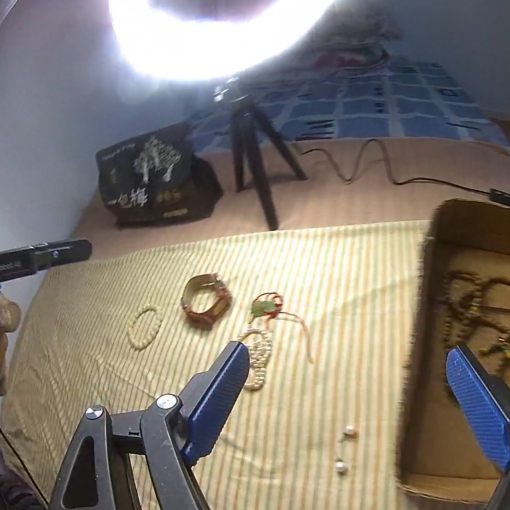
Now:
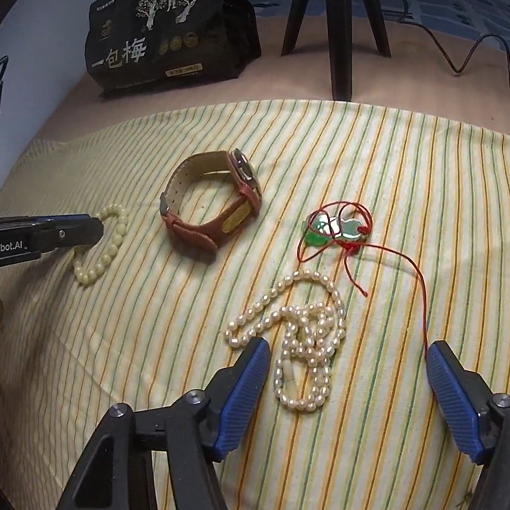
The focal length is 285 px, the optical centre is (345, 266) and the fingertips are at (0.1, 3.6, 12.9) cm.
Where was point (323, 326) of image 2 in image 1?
[261, 350]
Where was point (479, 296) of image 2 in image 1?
[339, 327]
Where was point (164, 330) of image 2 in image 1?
[189, 364]
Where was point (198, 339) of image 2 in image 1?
[207, 364]
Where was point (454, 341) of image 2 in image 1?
[323, 351]
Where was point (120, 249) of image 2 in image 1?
[160, 328]
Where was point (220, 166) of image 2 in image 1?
[209, 281]
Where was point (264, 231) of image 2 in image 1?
[233, 312]
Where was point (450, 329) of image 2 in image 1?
[321, 345]
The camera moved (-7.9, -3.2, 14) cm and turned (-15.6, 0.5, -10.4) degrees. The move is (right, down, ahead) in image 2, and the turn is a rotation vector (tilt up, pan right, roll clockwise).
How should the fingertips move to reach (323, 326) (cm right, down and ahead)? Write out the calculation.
Same point in image 1: (261, 350)
Lens distortion: too large to triangulate
Depth by eye ≈ 12.4 cm
Right of the camera = (x - centre x) * depth / focal length = (323 - 345) * 12.4 / 285 = -1.0 cm
Down from the camera = (y - centre y) * depth / focal length = (326 - 266) * 12.4 / 285 = 2.6 cm
From the fingertips = (right, down, depth) - fingertips = (-1.0, 2.6, 12.4) - (0.1, 3.6, 12.9) = (-1.1, -1.0, -0.5) cm
Would closing now pinch that exact spot? maybe
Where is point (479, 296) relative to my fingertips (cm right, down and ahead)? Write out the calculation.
Same point in image 1: (339, 327)
Lens distortion: too large to triangulate
Depth by eye ≈ 13.0 cm
Right of the camera ≈ 6.7 cm
Down from the camera ≈ 1.5 cm
From the fingertips = (right, down, depth) - fingertips = (6.7, 1.5, 13.0) - (0.1, 3.6, 12.9) = (6.6, -2.1, 0.1) cm
Would closing now pinch that exact spot? no
